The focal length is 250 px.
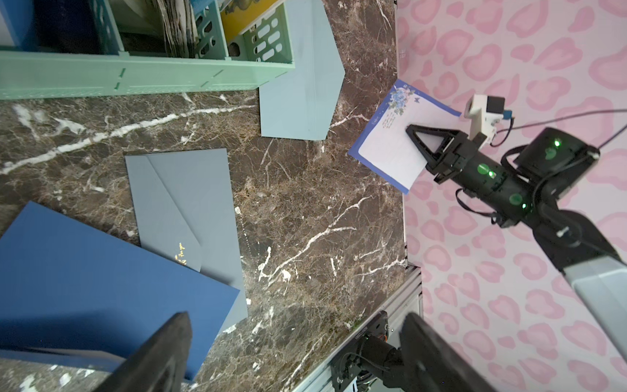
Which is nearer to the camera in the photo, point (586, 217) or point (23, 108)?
point (23, 108)

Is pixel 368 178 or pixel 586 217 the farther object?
pixel 368 178

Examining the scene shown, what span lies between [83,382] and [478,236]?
0.77 m

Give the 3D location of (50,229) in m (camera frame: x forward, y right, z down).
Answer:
(0.196, -0.226, 0.027)

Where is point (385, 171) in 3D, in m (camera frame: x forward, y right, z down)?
(0.418, 0.117, -0.038)

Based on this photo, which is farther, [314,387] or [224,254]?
[314,387]

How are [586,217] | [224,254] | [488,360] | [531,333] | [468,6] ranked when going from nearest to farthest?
[224,254], [586,217], [468,6], [531,333], [488,360]

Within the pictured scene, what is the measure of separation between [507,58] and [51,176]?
2.538 ft

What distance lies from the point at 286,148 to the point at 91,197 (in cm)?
24.2

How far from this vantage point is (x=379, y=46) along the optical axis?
1.802ft

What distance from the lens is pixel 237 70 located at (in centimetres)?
23.3

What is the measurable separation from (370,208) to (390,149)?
17.1 centimetres

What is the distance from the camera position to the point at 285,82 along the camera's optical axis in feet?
1.19

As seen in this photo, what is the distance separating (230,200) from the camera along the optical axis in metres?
0.32

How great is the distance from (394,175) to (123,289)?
1.276 feet

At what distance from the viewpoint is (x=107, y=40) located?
175 millimetres

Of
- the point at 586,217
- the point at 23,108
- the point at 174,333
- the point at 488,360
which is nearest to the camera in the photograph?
the point at 174,333

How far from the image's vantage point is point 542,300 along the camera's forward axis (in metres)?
0.60

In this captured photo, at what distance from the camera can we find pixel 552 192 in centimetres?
35.3

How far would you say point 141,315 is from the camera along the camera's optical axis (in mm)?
249

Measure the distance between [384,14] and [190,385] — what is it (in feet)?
2.38

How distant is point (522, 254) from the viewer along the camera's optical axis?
0.60 meters

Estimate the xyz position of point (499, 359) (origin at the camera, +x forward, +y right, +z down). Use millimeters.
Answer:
(686, 475, 392)
